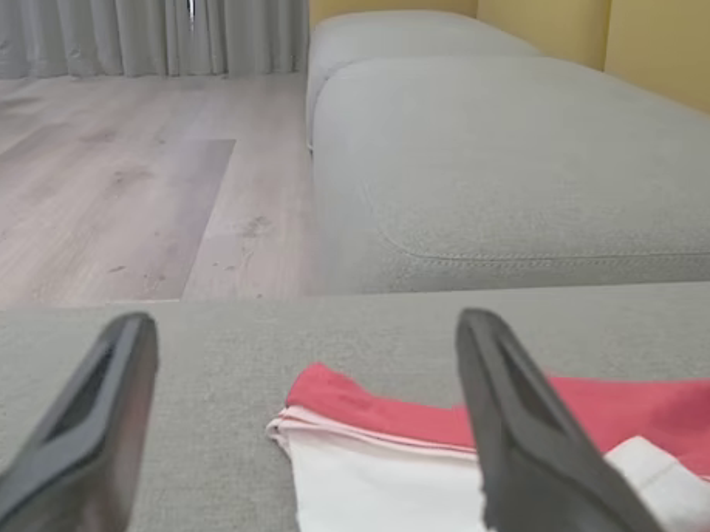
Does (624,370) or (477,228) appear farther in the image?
(477,228)

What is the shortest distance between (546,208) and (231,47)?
3.22 meters

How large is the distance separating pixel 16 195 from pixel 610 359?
1805 millimetres

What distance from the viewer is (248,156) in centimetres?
222.5

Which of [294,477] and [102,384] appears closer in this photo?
[102,384]

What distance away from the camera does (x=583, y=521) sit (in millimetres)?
73

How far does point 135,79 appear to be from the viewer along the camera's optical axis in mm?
3513

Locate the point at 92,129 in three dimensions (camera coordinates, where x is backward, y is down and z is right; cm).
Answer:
(-257.9, -47.8, -91.6)

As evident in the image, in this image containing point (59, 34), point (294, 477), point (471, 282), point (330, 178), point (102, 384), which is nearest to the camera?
point (102, 384)

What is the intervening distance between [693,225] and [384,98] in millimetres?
581

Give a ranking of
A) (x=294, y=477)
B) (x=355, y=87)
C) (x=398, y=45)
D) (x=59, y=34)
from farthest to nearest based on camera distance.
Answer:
1. (x=59, y=34)
2. (x=398, y=45)
3. (x=355, y=87)
4. (x=294, y=477)

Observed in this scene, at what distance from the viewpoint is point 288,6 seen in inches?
141.62

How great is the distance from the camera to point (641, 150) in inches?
32.27

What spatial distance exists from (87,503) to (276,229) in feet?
5.22

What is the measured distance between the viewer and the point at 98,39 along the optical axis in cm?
359.9

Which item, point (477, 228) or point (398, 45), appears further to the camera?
point (398, 45)

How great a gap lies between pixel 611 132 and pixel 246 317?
0.61 m

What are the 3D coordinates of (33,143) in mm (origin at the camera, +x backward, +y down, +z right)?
(-2369, -398, -1036)

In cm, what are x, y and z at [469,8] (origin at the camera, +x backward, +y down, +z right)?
(-274.9, -92.5, 40.6)

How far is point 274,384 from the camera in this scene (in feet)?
1.17

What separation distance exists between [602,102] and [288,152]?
4.284ft

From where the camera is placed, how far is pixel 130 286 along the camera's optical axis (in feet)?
4.52

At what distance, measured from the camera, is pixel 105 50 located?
3627 millimetres
